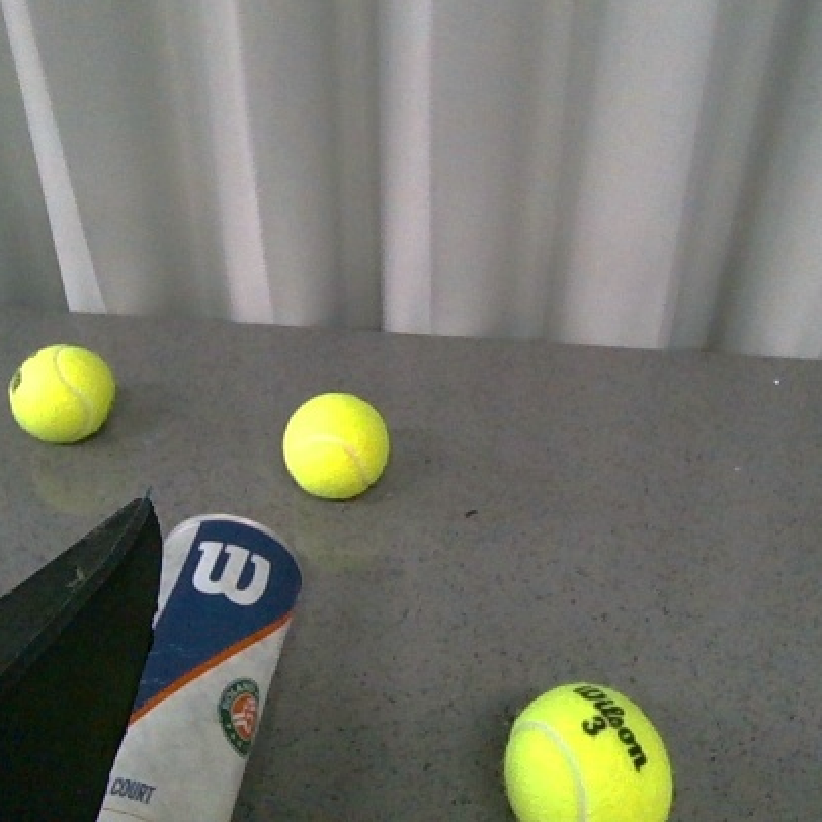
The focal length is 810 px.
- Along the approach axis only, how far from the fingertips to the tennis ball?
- 115mm
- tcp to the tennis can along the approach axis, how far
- 160mm
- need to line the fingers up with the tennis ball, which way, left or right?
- right
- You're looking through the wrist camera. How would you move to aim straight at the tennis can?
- left 95mm and down 220mm
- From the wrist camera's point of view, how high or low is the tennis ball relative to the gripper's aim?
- down 225mm
